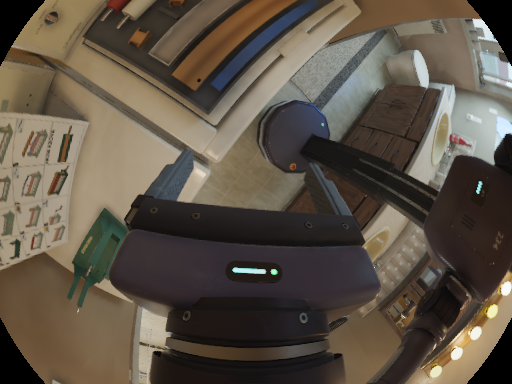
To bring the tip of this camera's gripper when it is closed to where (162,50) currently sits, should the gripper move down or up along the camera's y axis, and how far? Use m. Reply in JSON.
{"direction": "up", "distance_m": 0.244}

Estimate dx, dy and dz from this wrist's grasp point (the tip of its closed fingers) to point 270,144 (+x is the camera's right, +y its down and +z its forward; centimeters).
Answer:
(9.7, -27.4, 89.3)

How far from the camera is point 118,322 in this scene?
1.543 feet

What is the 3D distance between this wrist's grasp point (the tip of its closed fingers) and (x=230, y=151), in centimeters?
115.4

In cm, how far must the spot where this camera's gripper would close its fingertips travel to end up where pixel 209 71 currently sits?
23.1

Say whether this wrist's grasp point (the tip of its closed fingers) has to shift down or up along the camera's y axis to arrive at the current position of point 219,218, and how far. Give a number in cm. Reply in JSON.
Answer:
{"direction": "down", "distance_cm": 3.7}

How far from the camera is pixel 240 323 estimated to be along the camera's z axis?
0.033 metres

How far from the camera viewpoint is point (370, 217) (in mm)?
843

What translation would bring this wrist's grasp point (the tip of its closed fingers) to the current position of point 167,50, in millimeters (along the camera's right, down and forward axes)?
(-163, -243, 55)

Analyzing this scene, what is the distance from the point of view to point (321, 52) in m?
1.044

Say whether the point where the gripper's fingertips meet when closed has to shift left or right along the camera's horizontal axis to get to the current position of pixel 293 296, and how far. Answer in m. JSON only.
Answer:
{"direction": "right", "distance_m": 0.017}

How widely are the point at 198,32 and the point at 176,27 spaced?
53mm

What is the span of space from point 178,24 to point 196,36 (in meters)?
0.053

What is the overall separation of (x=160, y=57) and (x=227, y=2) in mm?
182

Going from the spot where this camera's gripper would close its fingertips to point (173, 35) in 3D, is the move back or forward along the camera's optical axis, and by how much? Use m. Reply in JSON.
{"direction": "forward", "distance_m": 0.042}

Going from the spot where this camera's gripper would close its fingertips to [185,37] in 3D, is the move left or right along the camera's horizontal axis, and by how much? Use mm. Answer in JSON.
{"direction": "left", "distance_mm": 130}

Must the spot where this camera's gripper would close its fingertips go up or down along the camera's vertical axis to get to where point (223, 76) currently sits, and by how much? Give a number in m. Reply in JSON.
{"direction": "up", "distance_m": 0.195}

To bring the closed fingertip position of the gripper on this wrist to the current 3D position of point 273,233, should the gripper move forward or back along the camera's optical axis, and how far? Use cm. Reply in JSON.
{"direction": "back", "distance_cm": 9.3}

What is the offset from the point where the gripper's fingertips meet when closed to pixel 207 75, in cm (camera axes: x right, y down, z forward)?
(-8.4, -18.8, 9.5)

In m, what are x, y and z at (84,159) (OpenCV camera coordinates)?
(-0.407, -0.077, 0.256)
